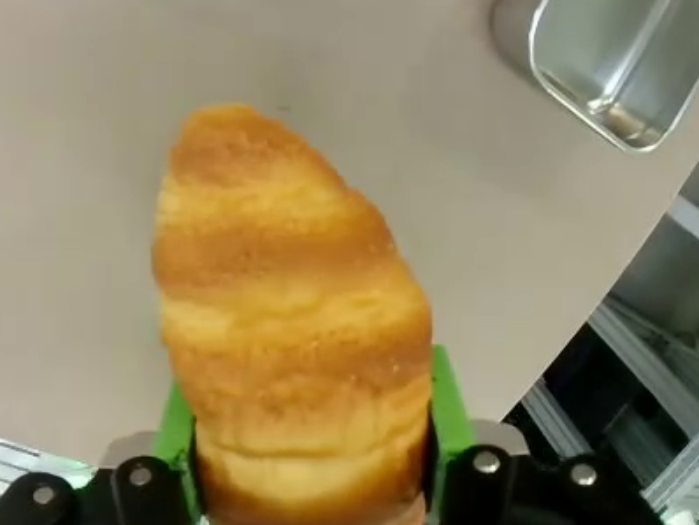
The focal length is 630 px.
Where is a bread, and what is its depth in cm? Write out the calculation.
Location: (294, 309)
Edges: (172, 367), (430, 336)
Apparent span = √((430 - 172)² + (367 - 336)²) = 260 px
Actual span ≈ 4.9 cm
Depth = focal length × actual span / apparent span = 630 × 4.9 / 260 = 11.9 cm
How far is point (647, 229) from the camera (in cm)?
42.6
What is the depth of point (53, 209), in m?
0.328
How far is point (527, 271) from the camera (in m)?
0.418
